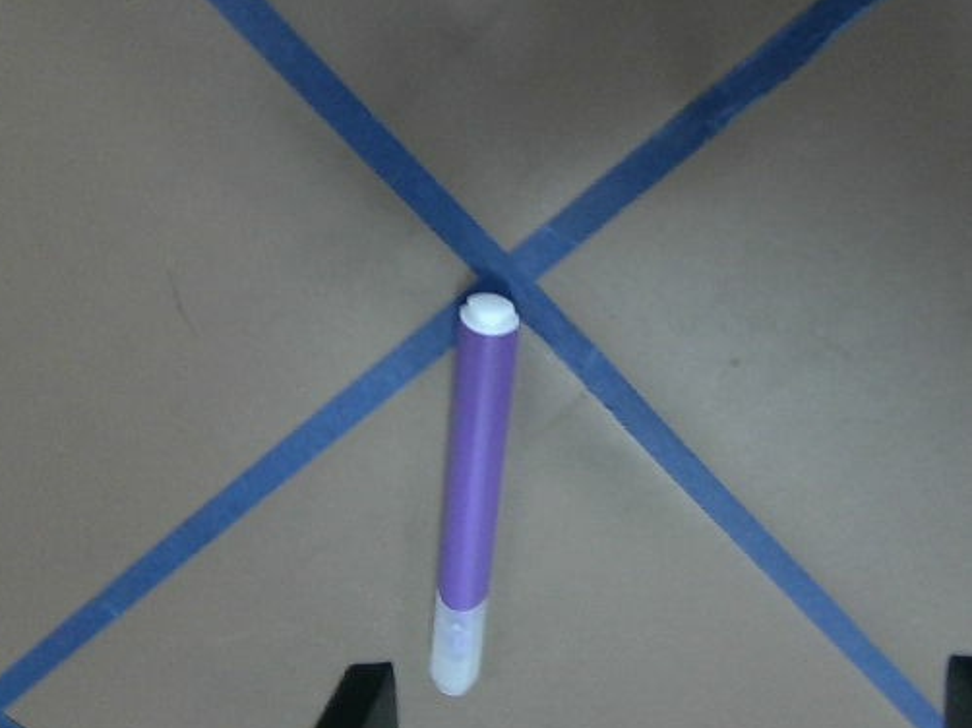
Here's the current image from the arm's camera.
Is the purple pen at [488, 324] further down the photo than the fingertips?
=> no
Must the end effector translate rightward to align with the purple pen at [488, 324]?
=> no
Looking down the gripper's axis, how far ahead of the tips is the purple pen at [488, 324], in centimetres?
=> 7 centimeters
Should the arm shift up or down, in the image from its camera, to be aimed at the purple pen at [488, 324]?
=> up
